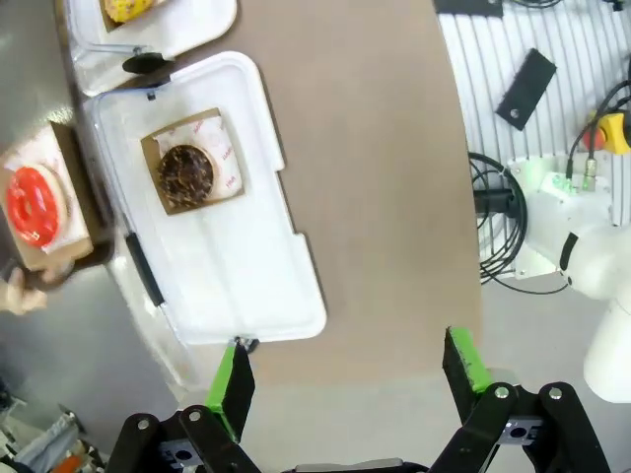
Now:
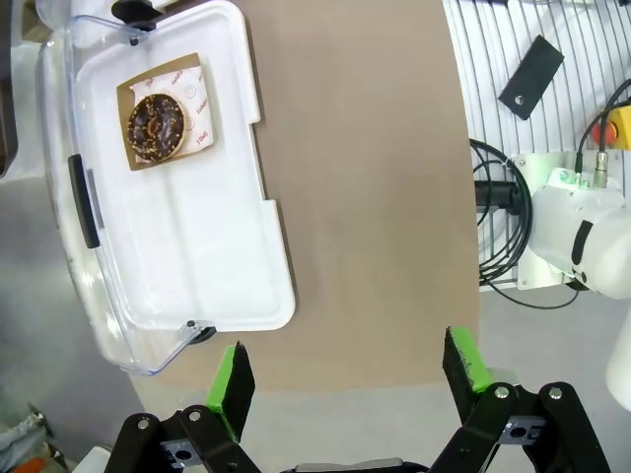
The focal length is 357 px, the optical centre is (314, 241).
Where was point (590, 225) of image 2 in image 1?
[575, 238]
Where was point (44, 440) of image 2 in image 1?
[78, 438]
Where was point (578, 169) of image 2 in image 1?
[569, 175]
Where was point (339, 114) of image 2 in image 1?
[355, 155]
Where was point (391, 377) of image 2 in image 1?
[412, 365]
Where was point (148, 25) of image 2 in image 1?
[162, 79]
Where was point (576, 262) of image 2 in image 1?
[563, 268]
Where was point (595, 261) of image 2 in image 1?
[579, 270]
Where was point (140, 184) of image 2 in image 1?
[177, 227]
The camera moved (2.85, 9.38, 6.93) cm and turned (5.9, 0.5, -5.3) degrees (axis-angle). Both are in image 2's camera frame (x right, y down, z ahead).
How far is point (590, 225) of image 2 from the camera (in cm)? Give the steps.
Same point in image 1: (575, 238)
Lens distortion: too large to triangulate
Estimated depth ≈ 34.8 cm
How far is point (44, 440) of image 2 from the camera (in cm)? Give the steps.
Same point in image 1: (78, 438)
Lens distortion: too large to triangulate
Estimated depth ≈ 243.0 cm
